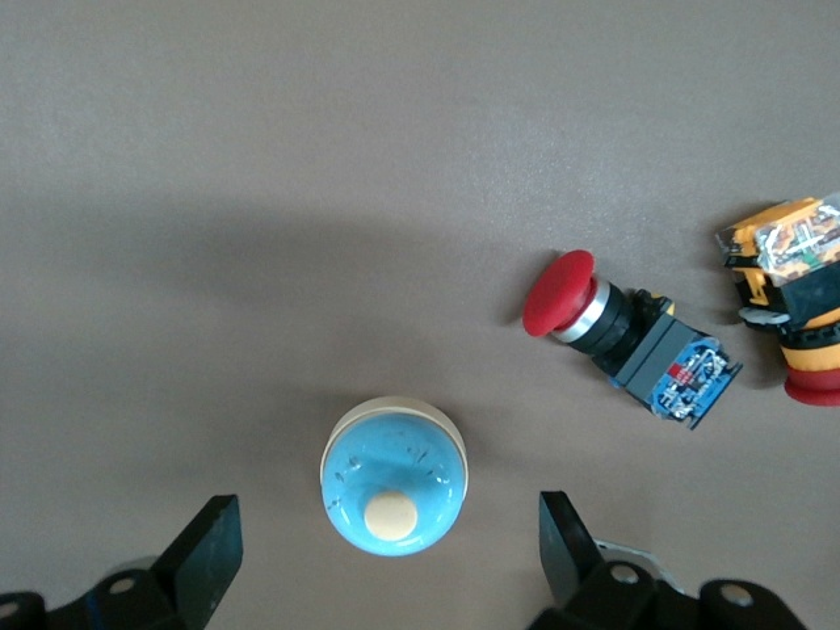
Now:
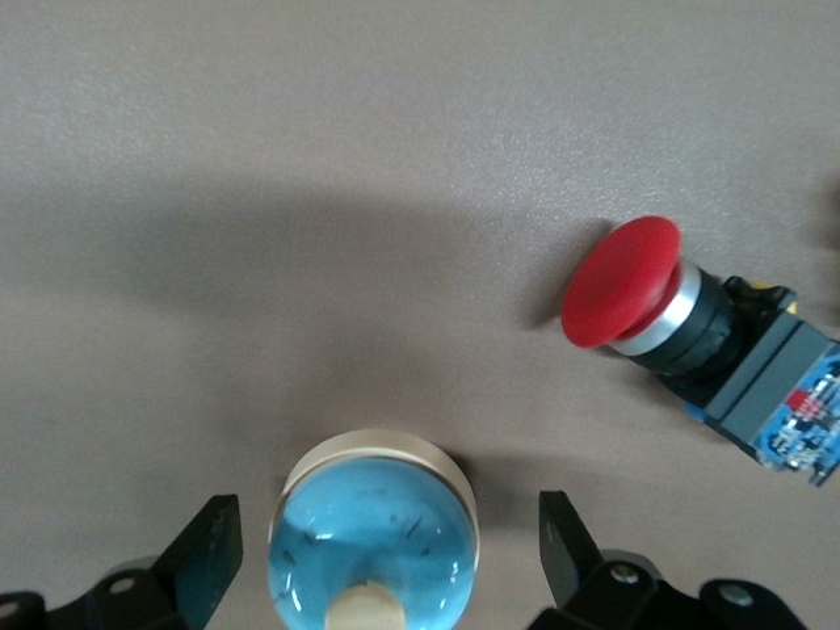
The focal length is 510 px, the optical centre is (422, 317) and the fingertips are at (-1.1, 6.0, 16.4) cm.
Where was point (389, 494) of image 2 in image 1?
[406, 434]
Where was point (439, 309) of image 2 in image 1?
[438, 311]
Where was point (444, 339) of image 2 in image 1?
[443, 332]
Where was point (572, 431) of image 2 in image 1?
[533, 397]
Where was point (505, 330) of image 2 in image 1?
[486, 326]
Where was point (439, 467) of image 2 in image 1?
[439, 421]
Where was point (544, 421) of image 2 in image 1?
[513, 390]
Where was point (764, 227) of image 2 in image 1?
[664, 255]
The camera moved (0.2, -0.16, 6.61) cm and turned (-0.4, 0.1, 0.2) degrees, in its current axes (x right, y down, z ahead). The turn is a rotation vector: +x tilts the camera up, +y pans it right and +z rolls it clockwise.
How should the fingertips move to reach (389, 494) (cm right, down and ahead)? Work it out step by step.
Same point in image 1: (406, 434)
Lens distortion: small
With the camera's turn undone = (406, 434) rotated by (0.4, -0.1, -0.2) degrees = (406, 430)
Parallax in y = 430 − 494 = -64 px
Pixels from centre = 430 − 317 = 113 px
Depth = (focal length × move down − pixels from centre × move ahead) / parallax = (510 × (-0.16) − 113 × 6.61) / (-64) = (-81.6 − 746.93) / (-64) = -828.53 / (-64) = 12.9 cm
Right of the camera = (x − centre x) × depth / focal length = (389 − 422) × 12.9 / 510 = -0.8 cm
Down from the camera = (y − centre y) × depth / focal length = (494 − 317) × 12.9 / 510 = 4.5 cm
Offset = (right, down, depth) − fingertips = (-0.8, 4.5, 12.9) − (-1.1, 6.0, 16.4) = (0.3, -1.5, -3.5) cm
Would the fingertips close on that exact spot? no
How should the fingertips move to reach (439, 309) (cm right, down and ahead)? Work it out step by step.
Same point in image 1: (438, 311)
Lens distortion: small
With the camera's turn undone = (438, 311) rotated by (0.4, -0.1, -0.2) degrees = (437, 307)
Parallax in x = 437 − 439 = -2 px, too small to triangulate
Estimated depth ≈ 15.0 cm
Right of the camera = (x − centre x) × depth / focal length = (439 − 422) × 15.0 / 510 = 0.5 cm
Down from the camera = (y − centre y) × depth / focal length = (309 − 317) × 15.0 / 510 = -0.2 cm
Offset = (right, down, depth) − fingertips = (0.5, -0.2, 15.0) − (-1.1, 6.0, 16.4) = (1.6, -6.2, -1.4) cm
Would the fingertips close on that exact spot? no
